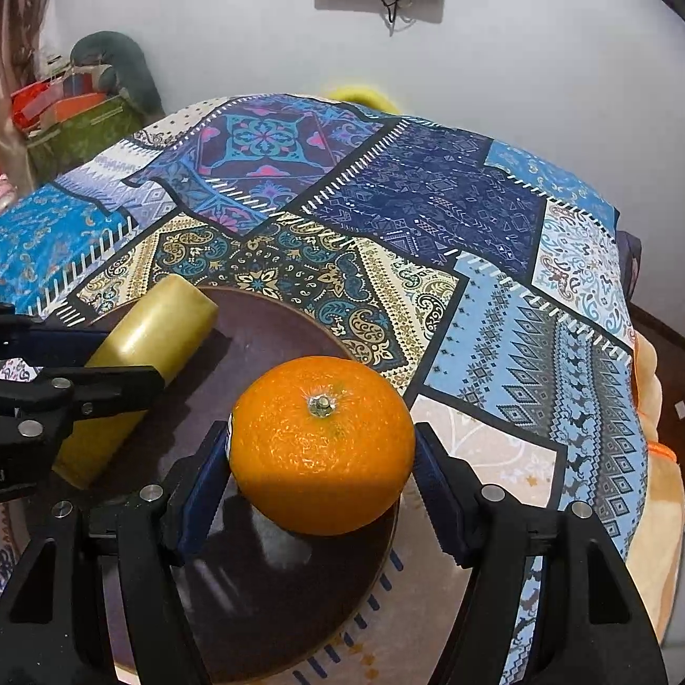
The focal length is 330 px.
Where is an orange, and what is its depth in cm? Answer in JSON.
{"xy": [321, 452], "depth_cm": 8.4}
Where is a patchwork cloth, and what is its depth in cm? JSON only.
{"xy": [461, 262], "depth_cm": 22.8}
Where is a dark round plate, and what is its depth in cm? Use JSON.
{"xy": [265, 593], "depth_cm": 9.9}
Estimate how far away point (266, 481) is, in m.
0.09
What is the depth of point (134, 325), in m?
0.13
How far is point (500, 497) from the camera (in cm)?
6.6
